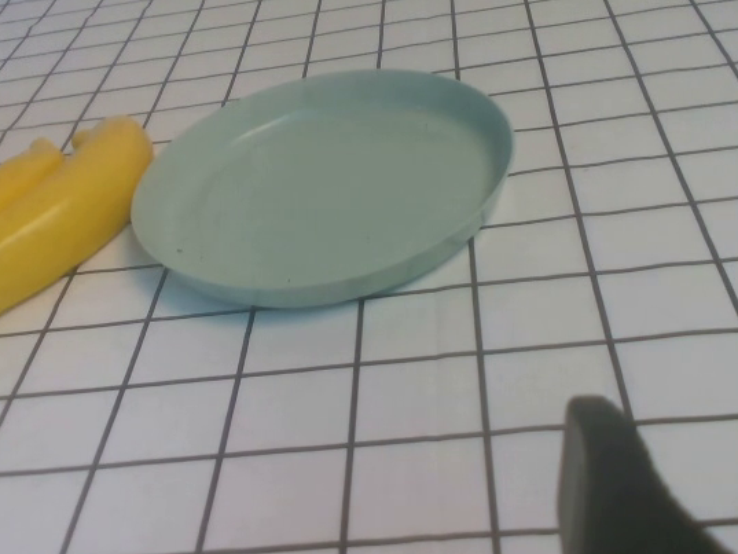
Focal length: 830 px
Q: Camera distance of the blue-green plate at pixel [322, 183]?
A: I'd say 44.2 centimetres.
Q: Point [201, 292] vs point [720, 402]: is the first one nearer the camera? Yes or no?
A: no
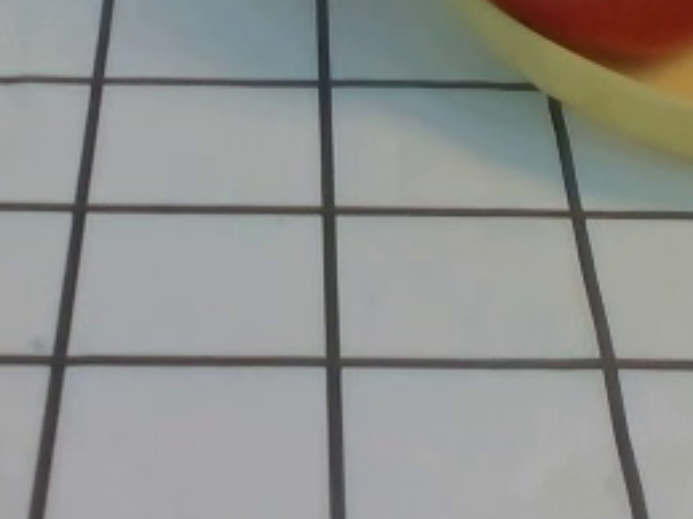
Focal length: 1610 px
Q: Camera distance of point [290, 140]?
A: I'd say 33.0 centimetres.
